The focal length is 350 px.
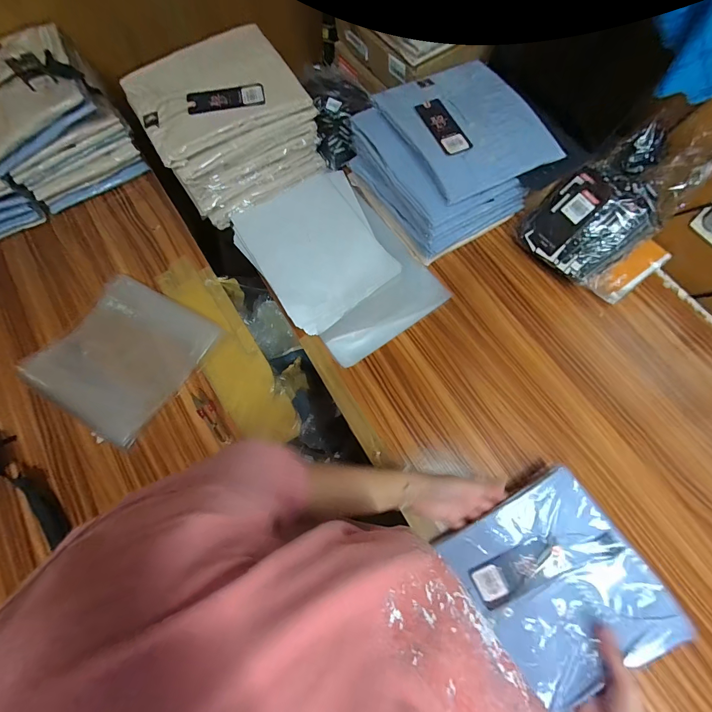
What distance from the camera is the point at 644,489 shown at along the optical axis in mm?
505

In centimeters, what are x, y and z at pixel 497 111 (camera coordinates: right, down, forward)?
(22.8, -39.6, 56.5)

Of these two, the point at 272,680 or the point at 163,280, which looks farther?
the point at 163,280

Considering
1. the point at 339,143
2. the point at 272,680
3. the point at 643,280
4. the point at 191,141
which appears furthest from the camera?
the point at 339,143

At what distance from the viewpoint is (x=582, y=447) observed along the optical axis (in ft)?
1.739

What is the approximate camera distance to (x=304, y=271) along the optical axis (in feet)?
2.049

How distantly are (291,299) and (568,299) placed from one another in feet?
1.588

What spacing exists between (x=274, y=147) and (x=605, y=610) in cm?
83.2

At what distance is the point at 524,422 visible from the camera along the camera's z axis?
1.792 ft

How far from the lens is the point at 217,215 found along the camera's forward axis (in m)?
0.669

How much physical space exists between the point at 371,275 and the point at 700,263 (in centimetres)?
54.7

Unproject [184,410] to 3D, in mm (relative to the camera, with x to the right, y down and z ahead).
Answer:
(-280, 90, 572)

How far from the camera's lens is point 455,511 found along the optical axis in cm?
47.6

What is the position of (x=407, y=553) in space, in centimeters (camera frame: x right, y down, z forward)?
(3.5, 13.2, 23.4)

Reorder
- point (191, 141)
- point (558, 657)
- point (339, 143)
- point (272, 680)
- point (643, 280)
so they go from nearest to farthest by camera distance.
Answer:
point (272, 680), point (558, 657), point (191, 141), point (643, 280), point (339, 143)

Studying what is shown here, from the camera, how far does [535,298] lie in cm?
61.8

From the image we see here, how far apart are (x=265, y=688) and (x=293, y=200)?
27.82 inches

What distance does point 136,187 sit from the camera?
2.454 feet

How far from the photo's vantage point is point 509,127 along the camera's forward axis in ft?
1.828

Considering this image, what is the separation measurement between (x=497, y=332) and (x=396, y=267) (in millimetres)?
209

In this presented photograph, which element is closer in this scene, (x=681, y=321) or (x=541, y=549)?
(x=541, y=549)

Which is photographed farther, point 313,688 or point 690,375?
point 690,375

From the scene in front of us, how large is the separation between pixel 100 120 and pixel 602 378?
3.342 ft
